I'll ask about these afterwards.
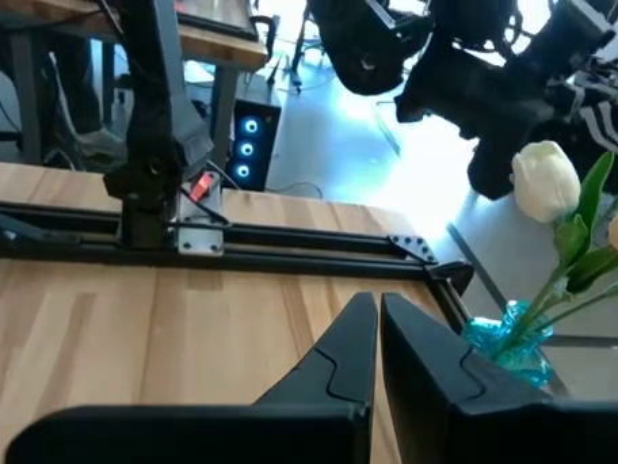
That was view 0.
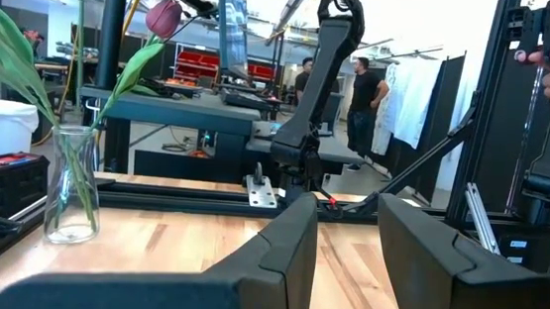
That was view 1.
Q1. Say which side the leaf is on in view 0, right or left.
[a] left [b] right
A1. [b]

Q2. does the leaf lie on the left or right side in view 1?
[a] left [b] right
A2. [a]

